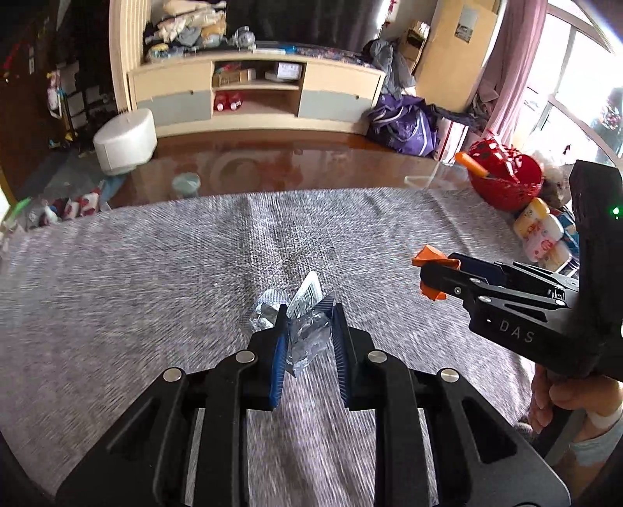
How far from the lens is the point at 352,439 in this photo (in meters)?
0.152

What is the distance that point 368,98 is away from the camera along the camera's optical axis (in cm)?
124.6

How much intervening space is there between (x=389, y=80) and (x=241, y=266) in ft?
5.440

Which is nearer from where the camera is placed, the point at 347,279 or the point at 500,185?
the point at 347,279

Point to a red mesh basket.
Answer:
[506, 175]

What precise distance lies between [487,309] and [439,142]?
68.59 inches

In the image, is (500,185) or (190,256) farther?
(500,185)

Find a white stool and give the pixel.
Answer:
(125, 140)

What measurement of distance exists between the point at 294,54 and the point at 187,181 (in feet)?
4.037

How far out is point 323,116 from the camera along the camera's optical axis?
1.300 m

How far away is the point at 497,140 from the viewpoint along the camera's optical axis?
16.22 inches

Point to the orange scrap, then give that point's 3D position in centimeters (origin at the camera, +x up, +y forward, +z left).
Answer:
[428,255], at (-0.4, 17.8, -9.4)

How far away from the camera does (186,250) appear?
0.237 meters

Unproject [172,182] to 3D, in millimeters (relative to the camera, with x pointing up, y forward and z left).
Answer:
(106, 315, 217)

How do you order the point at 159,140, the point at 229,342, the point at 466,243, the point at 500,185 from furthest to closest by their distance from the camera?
the point at 159,140, the point at 500,185, the point at 466,243, the point at 229,342

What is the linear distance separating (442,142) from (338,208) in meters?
1.557

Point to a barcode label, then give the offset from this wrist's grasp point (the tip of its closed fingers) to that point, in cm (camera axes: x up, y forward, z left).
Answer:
[306,297], offset (1.2, -1.6, 0.2)

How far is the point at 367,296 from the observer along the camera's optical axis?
0.243 metres

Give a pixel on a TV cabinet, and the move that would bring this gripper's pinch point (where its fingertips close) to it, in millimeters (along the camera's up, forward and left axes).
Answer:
(257, 93), offset (1051, 1152, 353)

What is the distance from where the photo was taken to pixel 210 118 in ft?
3.726

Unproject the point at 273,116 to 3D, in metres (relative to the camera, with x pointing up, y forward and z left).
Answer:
(0.786, 1.237, 0.229)

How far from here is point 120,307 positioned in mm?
180

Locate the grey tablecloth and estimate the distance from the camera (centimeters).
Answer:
(156, 273), 21.3 centimeters
